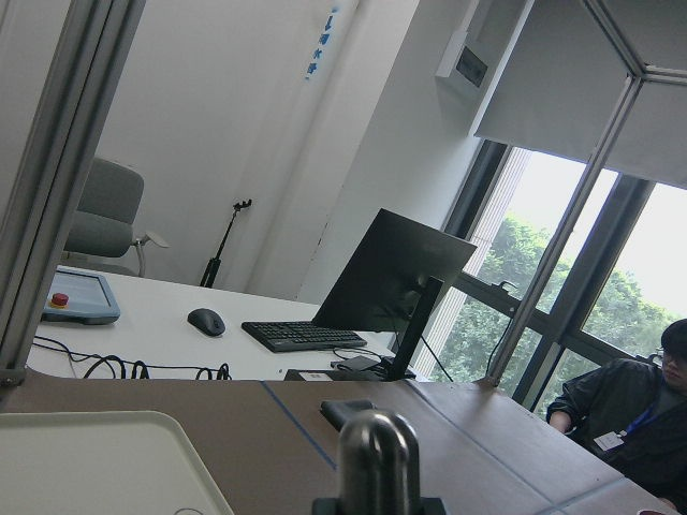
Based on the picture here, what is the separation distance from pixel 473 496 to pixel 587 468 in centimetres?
46.3

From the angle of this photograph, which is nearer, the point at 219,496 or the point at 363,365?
the point at 219,496

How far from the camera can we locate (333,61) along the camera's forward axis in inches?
107.64

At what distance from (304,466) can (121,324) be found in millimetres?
611

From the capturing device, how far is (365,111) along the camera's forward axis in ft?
8.27

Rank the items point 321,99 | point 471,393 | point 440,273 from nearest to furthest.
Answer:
1. point 471,393
2. point 440,273
3. point 321,99

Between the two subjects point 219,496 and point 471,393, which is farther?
point 471,393

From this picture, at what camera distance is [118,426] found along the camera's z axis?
602 millimetres

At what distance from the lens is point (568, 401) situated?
1876mm

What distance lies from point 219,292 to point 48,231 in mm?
1029

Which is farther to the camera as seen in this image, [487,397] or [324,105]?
[324,105]

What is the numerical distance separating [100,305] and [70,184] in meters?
0.60

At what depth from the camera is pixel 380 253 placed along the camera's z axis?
1.17 meters

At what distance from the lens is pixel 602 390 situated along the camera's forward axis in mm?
1853

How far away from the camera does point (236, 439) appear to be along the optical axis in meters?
0.68

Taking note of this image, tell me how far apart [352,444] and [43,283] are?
0.55 metres

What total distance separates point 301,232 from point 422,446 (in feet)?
6.17

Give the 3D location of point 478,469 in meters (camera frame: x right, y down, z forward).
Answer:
(0.236, 0.368, 0.878)

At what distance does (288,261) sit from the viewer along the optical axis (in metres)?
2.69

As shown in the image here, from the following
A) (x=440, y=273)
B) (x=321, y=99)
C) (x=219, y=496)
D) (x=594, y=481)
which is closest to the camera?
(x=219, y=496)

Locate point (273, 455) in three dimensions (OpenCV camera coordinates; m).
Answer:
(-0.096, 0.264, 0.676)

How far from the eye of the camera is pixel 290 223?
2.73 meters

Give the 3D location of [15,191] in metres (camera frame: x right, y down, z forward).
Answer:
(-0.346, -0.073, 0.525)
